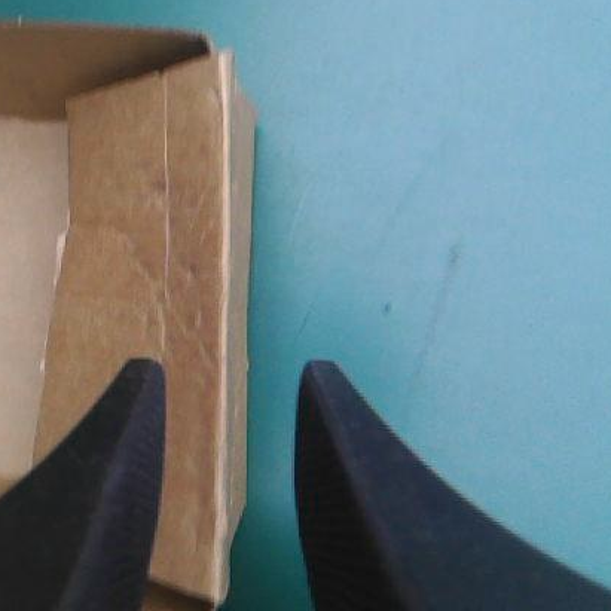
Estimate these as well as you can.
(1) distance from camera to the faintly ribbed brown board box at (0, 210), in centimeters? Leave out the unit.
Solution: 35.5
(2) Tell me the sideways offset of the faintly ribbed brown board box relative to the end effector. I need it in centimeters.
Solution: 10.8 left
